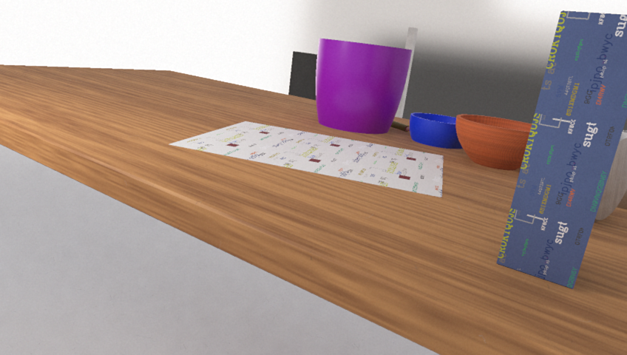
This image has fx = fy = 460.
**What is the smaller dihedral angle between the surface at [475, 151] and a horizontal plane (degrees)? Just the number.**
52

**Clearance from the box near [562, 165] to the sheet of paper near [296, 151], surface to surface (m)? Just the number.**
0.108

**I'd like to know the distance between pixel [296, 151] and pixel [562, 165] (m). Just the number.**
0.324

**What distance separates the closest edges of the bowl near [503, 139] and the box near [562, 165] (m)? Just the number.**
0.248

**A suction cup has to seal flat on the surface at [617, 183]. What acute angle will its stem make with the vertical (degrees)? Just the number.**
90

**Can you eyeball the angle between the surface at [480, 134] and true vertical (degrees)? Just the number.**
13

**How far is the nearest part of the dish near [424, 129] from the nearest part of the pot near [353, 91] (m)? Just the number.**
0.026

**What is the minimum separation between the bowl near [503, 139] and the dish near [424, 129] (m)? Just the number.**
0.017

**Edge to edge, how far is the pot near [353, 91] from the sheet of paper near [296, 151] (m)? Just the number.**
0.061

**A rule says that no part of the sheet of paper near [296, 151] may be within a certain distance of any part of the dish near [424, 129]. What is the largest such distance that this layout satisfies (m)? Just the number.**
0.055

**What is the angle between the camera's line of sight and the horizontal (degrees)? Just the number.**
16

